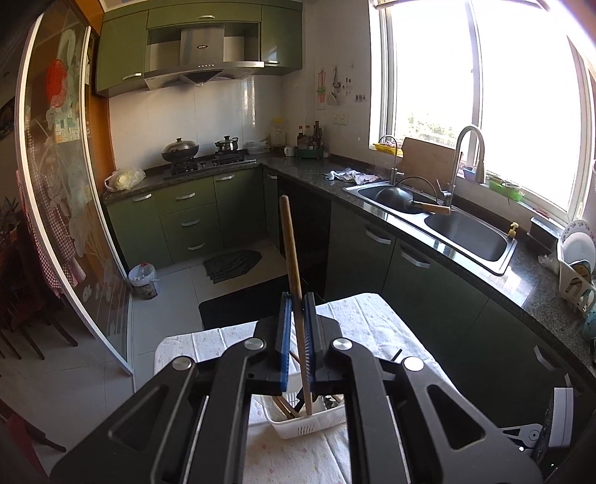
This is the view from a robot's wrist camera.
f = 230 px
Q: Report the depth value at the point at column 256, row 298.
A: Approximately 1563 millimetres.
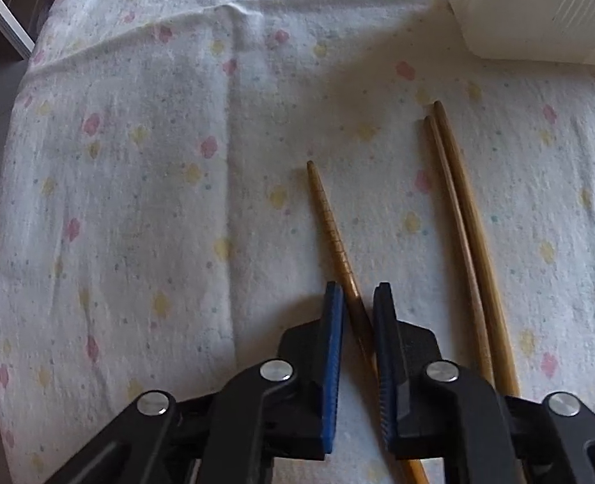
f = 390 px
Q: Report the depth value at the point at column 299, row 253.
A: Approximately 137 millimetres.
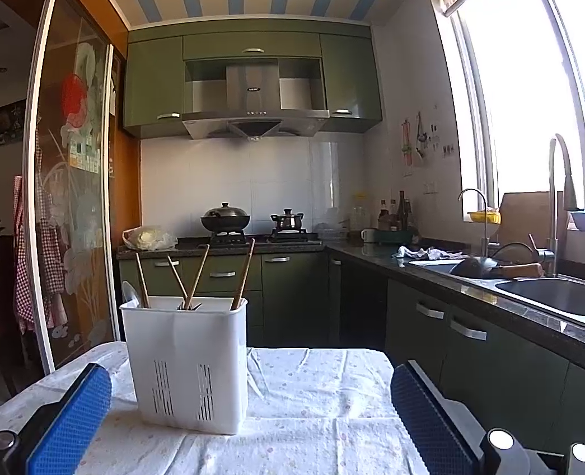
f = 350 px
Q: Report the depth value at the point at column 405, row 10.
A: Approximately 1815 millimetres.
